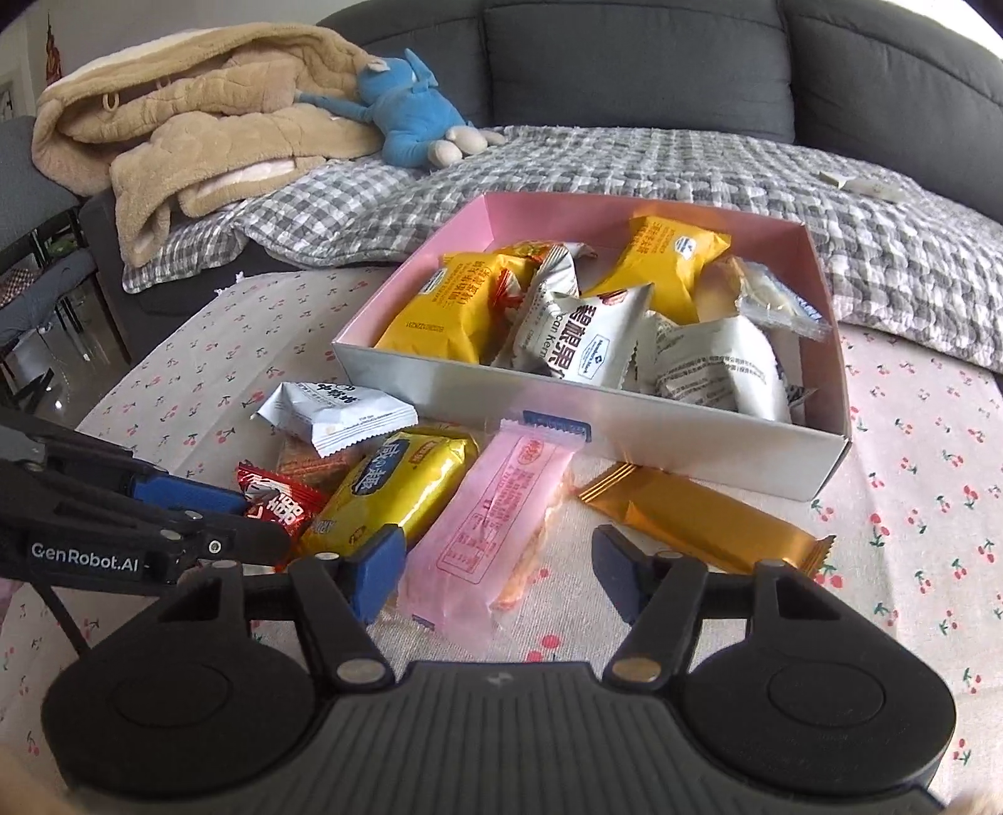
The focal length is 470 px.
In reality, the long pink wafer pack near <461, 567> is 1.3 inches wide.
From the lens, the tan blanket near <162, 120> is about 22.1 inches away.
The photo places the gold snack bar near <705, 525> at a depth of 6.4 inches.
